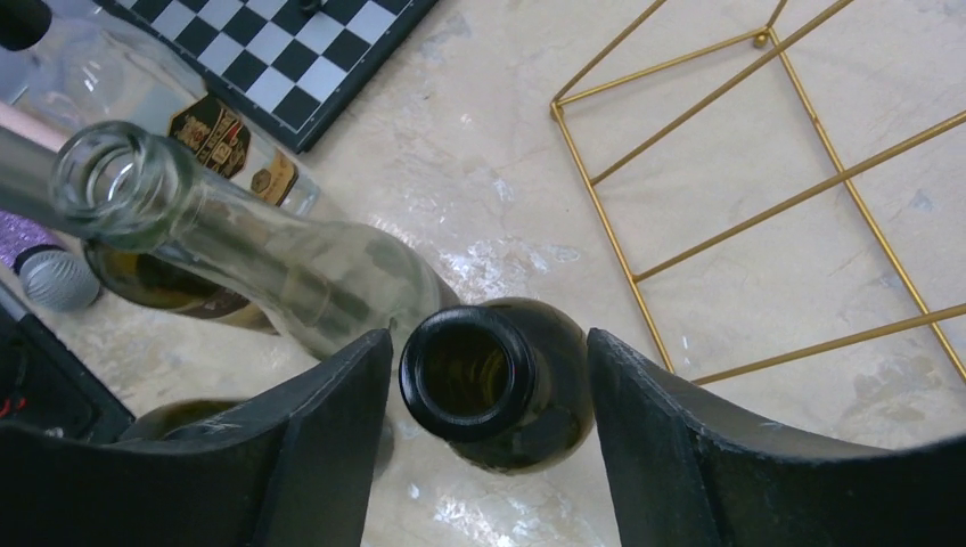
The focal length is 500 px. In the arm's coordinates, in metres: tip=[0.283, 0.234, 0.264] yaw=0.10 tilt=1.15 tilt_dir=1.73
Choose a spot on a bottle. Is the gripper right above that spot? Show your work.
Bottle: at (494, 381)
Spot straight below the gripper: (485, 367)
Error right in the image ~ 0.007 m
Error up in the image ~ -0.010 m
Image right, in the arm's axes = (cos(yaw), sin(yaw)) = (cos(0.10), sin(0.10)) = (0.995, 0.100)
Image up, in the arm's axes = (-sin(yaw), cos(yaw)) = (-0.100, 0.995)
Move = error right * image right + error up * image up = 0.007 * (0.995, 0.100) + (-0.010) * (-0.100, 0.995) = (0.008, -0.009) m
New position = tip + move = (0.283, 0.234) + (0.008, -0.009) = (0.291, 0.225) m
Distance to move = sqrt(0.008**2 + (-0.009)**2) = 0.012 m
Lined up (within 0.02 m)? 0.012 < 0.02, so yes
